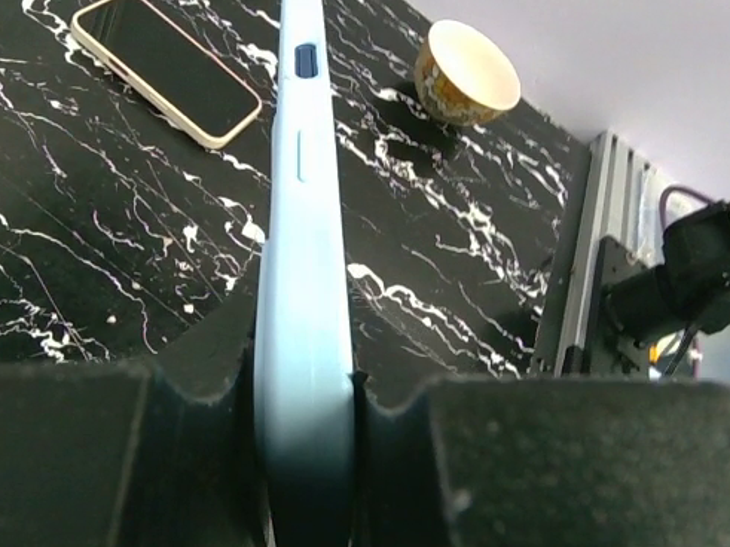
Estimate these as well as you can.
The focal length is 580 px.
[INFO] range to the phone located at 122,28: 18.0 in.
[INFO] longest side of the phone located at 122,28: 6.1 in.
